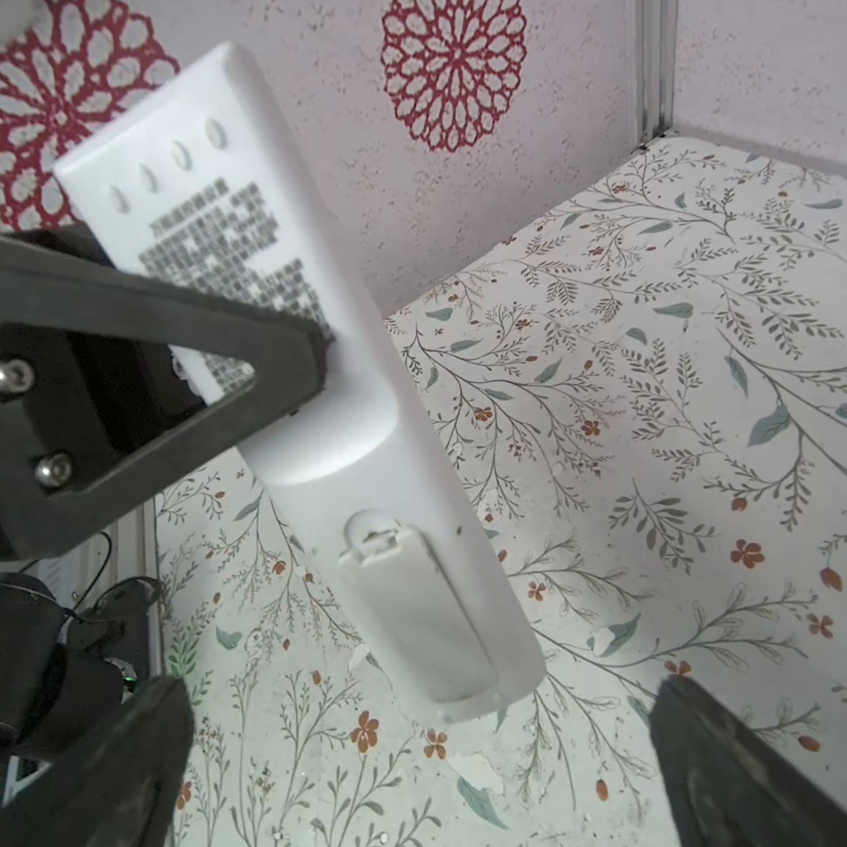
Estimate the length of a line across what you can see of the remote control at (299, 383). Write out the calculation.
True span ≈ 17.2 cm
Edge pixels: (144, 98), (480, 715)
Span in the image = sqrt((480 - 144)^2 + (715 - 98)^2) = 703 px
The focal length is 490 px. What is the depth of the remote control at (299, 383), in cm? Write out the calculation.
Distance from the camera = focal length * true span / span in the image = 490 * 17.2 / 703 = 12.0 cm
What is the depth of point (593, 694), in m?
0.273
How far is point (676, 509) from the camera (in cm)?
31.8
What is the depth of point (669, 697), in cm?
9.1
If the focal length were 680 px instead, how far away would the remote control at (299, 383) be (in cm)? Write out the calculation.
Distance from the camera = focal length * true span / span in the image = 680 * 17.2 / 703 = 16.6 cm
